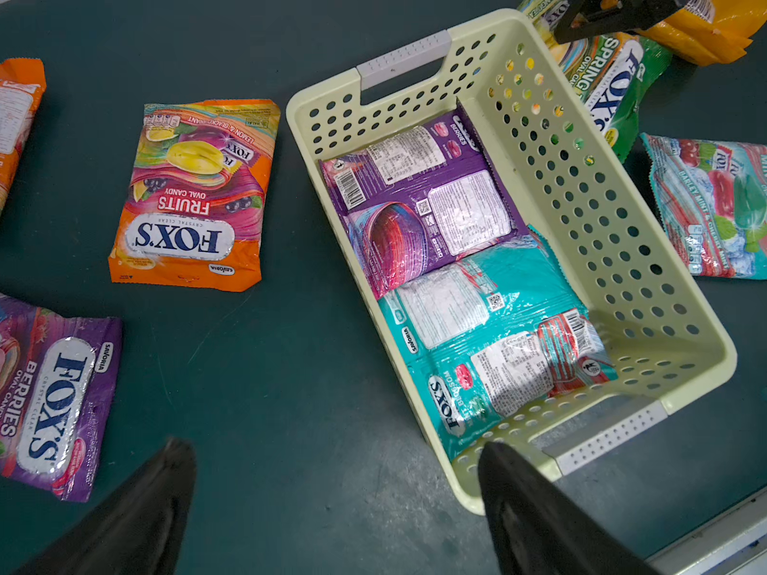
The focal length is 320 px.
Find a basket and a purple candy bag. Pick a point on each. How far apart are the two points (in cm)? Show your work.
Basket: at (570, 188), depth ≈ 27.2 cm
Purple candy bag: at (17, 384), depth ≈ 25.2 cm
Difference across the image ≈ 47.1 cm
Depth difference = 27.2 - 25.2 = 2.0 cm
Total distance = √(difference across the image² + depth difference²) = √(47.1² + 2.0²) = 47.1 cm
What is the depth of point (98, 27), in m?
0.348
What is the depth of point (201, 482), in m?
0.269
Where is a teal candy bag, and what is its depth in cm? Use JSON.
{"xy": [491, 326], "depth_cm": 26.1}
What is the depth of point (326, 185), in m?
0.302
